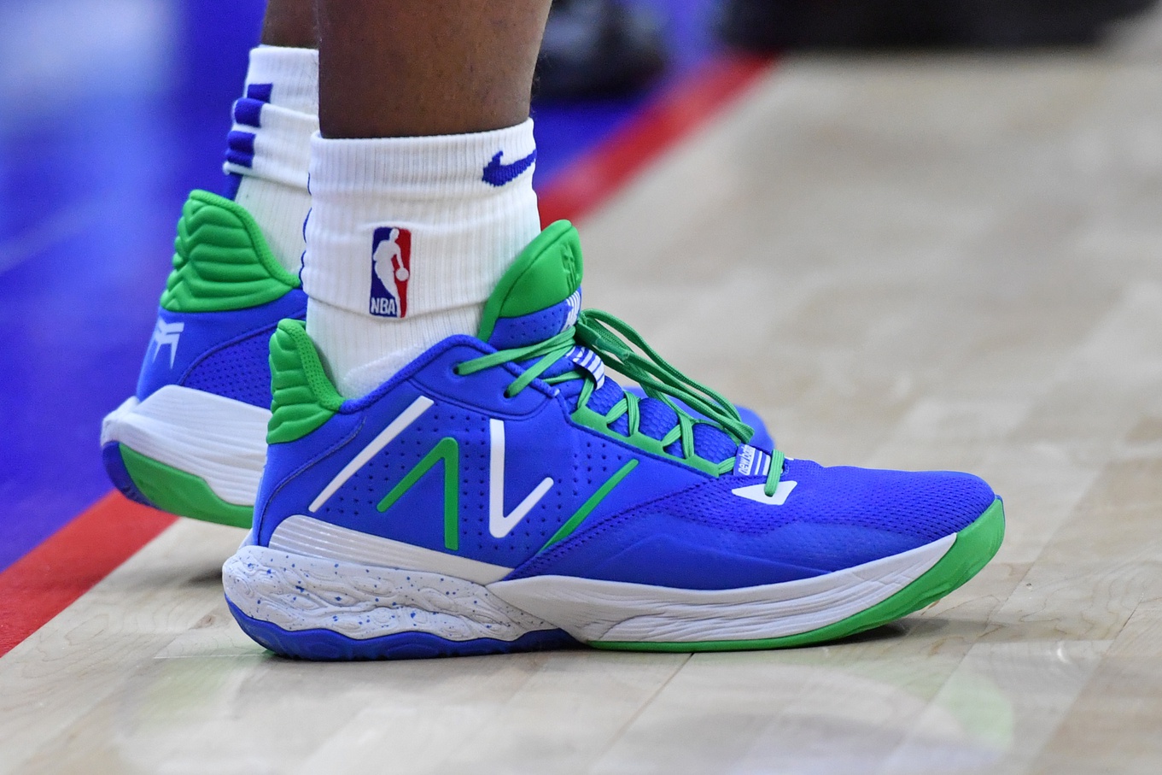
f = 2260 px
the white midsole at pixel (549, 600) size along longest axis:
0.295 meters.
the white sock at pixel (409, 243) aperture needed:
0.092 meters.
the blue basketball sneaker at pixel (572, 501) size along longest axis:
0.312 meters.
